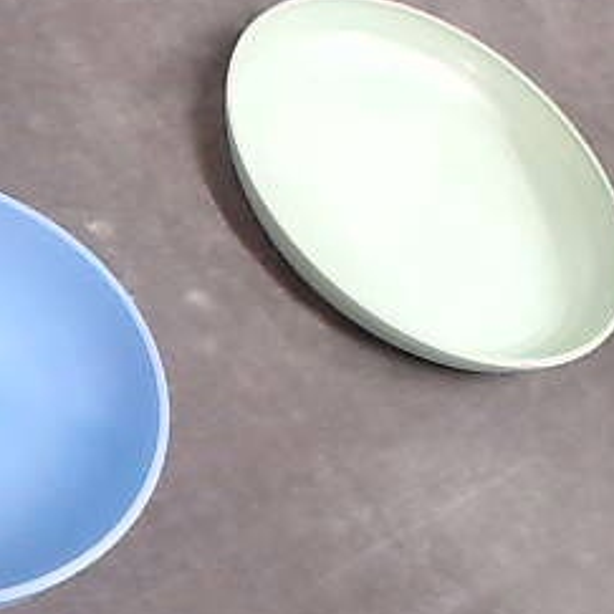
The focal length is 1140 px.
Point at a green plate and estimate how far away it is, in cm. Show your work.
Location: (415, 175)
Edge pixels: (257, 18), (589, 350)
Span in pixels = sqrt((589 - 257)^2 + (350 - 18)^2) = 470 px
Actual span: about 19.9 cm
Distance = focal length * actual span / span in pixels = 1140 * 19.9 / 470 = 48.3 cm
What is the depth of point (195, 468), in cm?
39.4
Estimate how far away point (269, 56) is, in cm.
49.3
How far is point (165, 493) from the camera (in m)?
0.384
